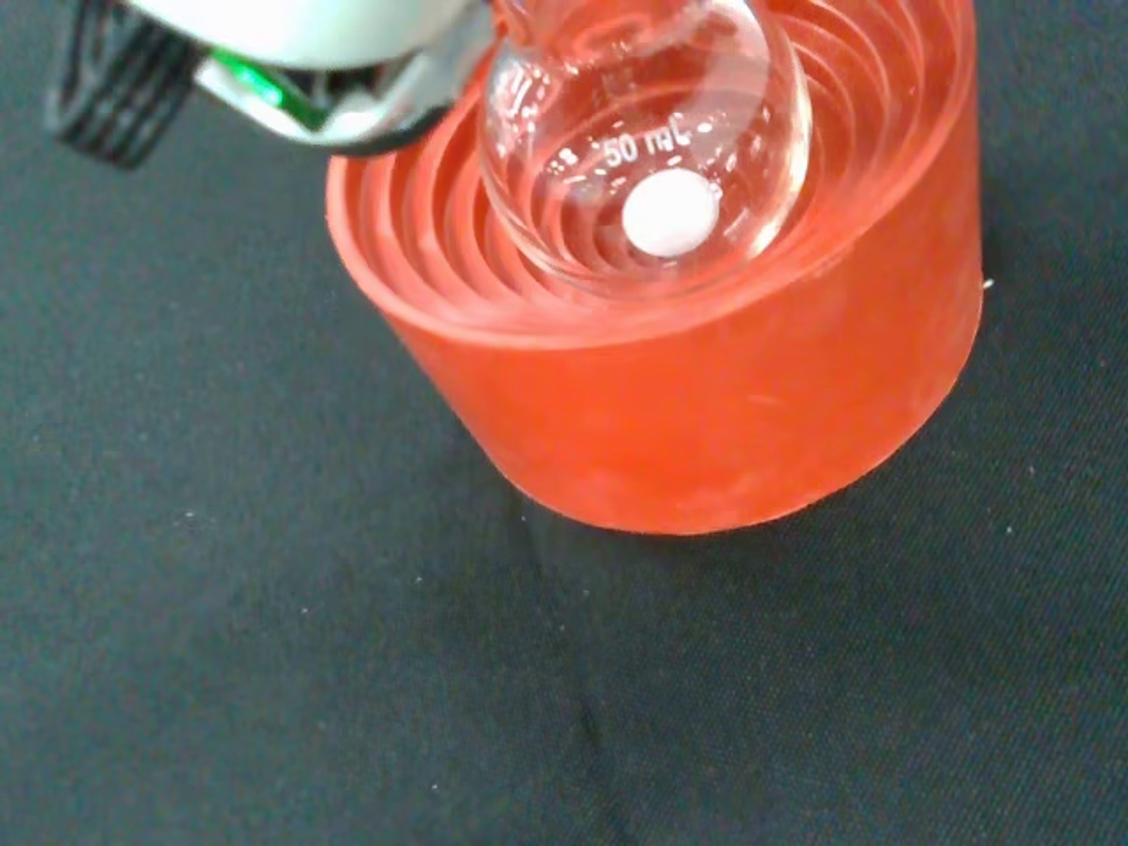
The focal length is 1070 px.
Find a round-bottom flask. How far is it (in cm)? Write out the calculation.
Location: (644, 127)
Endpoints: (482, 148), (808, 148)
Apparent size = 808 − 482 = 326 px
True size ≈ 4.5 cm
Distance from the camera = focal length × true size / apparent size = 1070 × 4.5 / 326 = 14.8 cm
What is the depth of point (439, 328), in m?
0.139
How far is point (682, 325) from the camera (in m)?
0.127
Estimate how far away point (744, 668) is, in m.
0.157
